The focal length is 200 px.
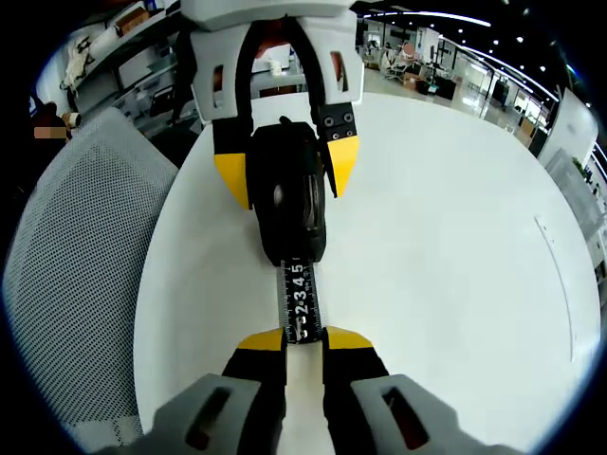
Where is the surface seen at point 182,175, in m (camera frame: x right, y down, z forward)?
(-0.174, -0.082, 0.233)

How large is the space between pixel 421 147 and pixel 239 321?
0.329 metres

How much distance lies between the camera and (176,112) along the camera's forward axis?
2.360ft

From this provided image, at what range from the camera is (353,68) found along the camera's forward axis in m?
0.084

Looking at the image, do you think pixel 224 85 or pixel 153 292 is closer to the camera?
pixel 224 85

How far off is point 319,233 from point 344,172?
47mm

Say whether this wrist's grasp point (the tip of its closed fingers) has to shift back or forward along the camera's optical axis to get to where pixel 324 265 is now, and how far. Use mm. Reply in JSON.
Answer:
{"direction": "forward", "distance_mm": 29}

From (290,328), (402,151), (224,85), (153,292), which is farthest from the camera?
(402,151)

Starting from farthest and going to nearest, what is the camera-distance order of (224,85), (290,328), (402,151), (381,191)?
(402,151) → (381,191) → (290,328) → (224,85)

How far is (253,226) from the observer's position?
0.585ft

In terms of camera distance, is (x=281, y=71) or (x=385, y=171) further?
(x=281, y=71)

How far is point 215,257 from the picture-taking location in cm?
16.1

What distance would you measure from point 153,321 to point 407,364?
20.8cm

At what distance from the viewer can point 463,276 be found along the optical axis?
0.140 metres

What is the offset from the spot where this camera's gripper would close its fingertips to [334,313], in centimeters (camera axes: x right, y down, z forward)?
(1.5, -0.6, 0.8)

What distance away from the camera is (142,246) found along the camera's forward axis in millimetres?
180

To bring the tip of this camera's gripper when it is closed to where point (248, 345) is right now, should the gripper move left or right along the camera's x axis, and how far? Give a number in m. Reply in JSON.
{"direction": "left", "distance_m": 0.032}

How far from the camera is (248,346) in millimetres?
80

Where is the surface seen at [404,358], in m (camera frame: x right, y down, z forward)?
(0.069, 0.088, 0.110)

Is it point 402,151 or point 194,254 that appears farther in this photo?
point 402,151

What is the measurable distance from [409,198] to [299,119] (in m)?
0.230

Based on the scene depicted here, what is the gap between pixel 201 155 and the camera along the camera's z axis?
10.13 inches

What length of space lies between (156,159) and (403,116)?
45.5 cm

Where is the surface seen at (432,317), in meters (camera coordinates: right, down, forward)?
(0.099, 0.065, 0.124)

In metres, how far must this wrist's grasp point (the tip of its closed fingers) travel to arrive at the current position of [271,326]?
0.029

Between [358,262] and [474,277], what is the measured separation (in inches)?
4.81

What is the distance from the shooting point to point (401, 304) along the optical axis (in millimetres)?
133
